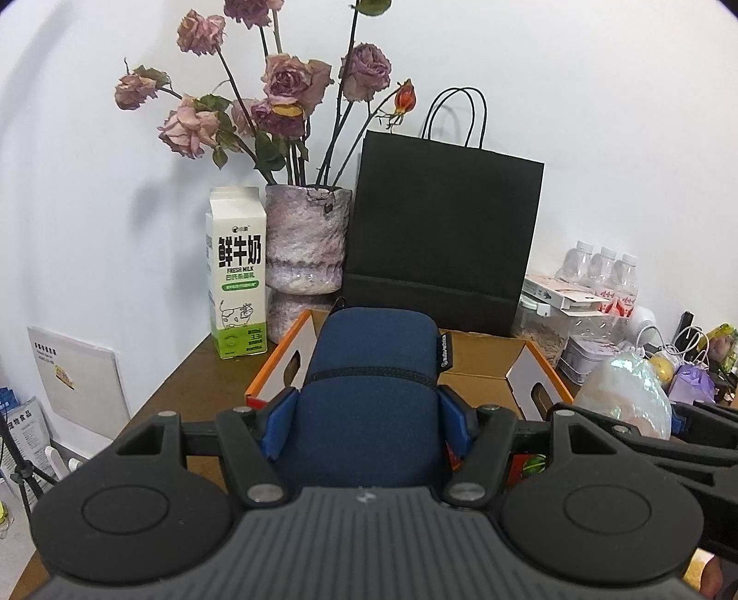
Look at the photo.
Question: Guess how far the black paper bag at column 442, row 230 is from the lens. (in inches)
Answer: 17.5in

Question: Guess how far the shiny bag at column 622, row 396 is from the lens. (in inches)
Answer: 4.8in

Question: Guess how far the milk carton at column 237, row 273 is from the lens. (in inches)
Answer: 16.6in

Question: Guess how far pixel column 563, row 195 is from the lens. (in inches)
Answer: 20.3in

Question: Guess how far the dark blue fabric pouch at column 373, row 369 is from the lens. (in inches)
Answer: 5.4in

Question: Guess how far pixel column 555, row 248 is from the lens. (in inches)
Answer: 21.6in

